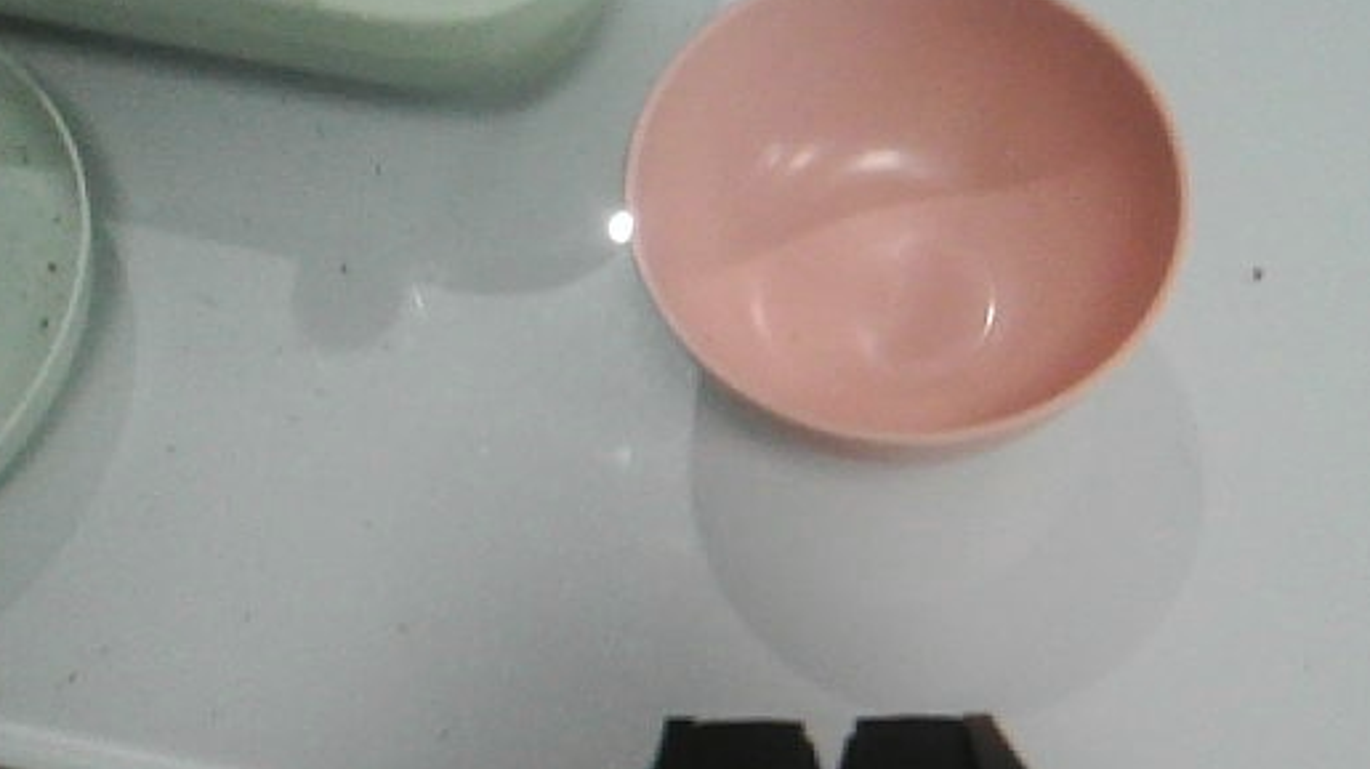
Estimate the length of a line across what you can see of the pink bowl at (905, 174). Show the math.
Actual size: about 13.4 cm
Opposite edges: (629, 202), (1182, 202)
Apparent size = 1182 - 629 = 553 px
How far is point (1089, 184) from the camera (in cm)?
33.9
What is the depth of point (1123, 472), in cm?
34.7
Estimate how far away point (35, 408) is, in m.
0.336
